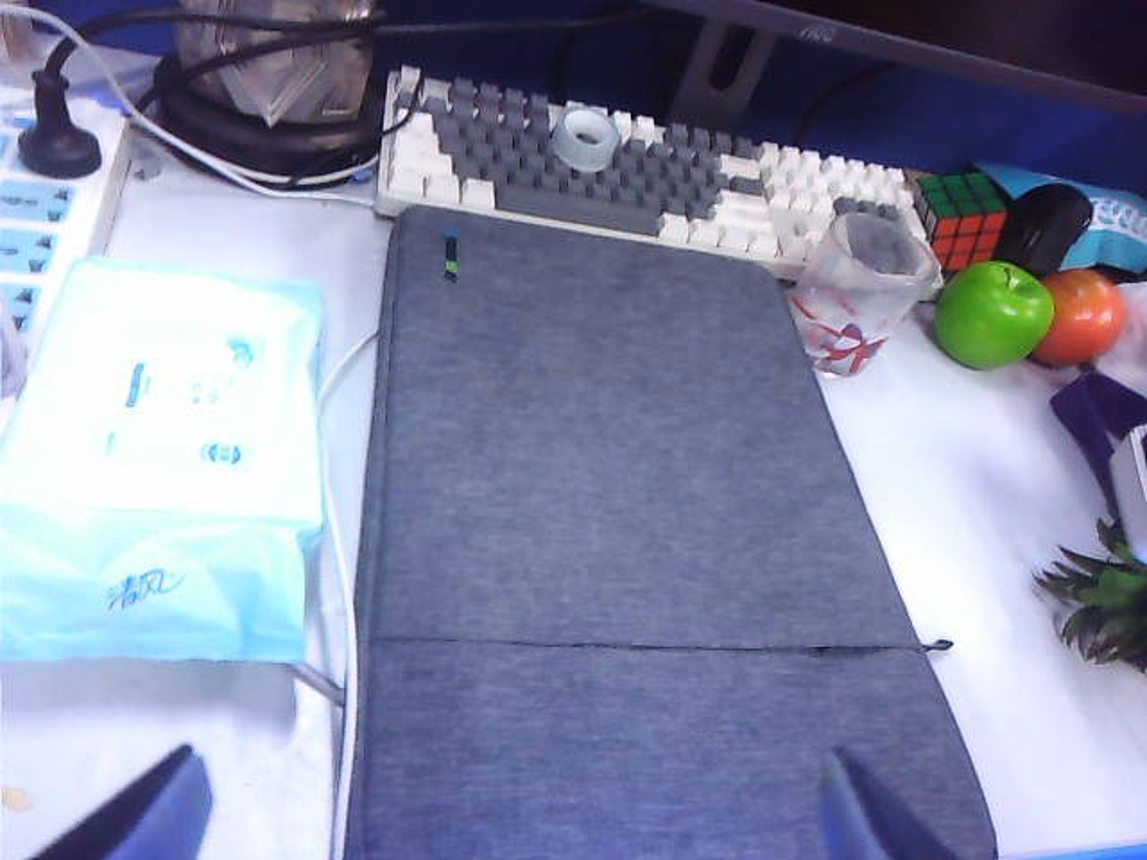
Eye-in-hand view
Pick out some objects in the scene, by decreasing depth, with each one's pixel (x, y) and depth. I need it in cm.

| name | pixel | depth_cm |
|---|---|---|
| black computer mouse | [1042, 224] | 69.1 |
| rubik's cube | [963, 215] | 67.1 |
| red apple | [1088, 307] | 62.9 |
| green apple | [991, 314] | 60.8 |
| tape roll | [585, 138] | 60.4 |
| white and gray keyboard | [465, 146] | 57.2 |
| clear plastic cup | [866, 271] | 52.8 |
| green plant | [1106, 622] | 46.4 |
| black power plug | [52, 146] | 43.9 |
| white power strip | [47, 224] | 41.7 |
| dark gray fabric mat | [626, 590] | 38.1 |
| light blue tissue pack | [160, 461] | 32.4 |

